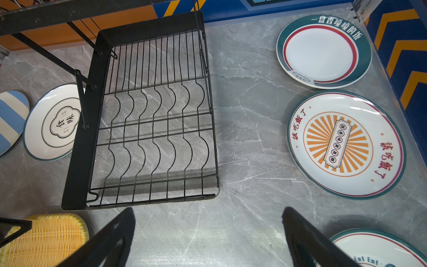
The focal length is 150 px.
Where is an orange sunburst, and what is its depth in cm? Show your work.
Position in the image: (345, 144)
Edge pixels: (320, 167), (356, 121)
Size in pixels = sqrt((356 - 320)**2 + (167 - 121)**2) = 58 px
Real size ~ 12.3 cm
Depth = focal length * real size / size in pixels = 150 * 12.3 / 58 = 31.8 cm
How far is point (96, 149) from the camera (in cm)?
37.5
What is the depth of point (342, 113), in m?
0.321
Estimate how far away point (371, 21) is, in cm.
42.0
